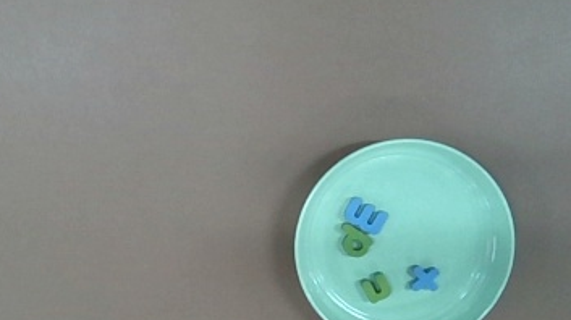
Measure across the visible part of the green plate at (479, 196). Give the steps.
Actual size ≈ 19.9 cm
Opposite edges: (295, 245), (515, 245)
Apparent size = 515 - 295 = 220 px
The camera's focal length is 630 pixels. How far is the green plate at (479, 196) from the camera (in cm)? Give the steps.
Distance = focal length * actual size / apparent size = 630 * 19.9 / 220 = 57.0 cm
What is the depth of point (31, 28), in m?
0.59
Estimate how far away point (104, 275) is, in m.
0.62
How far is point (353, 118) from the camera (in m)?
0.59
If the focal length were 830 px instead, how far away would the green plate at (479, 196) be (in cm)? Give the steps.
Distance = focal length * actual size / apparent size = 830 * 19.9 / 220 = 75.1 cm
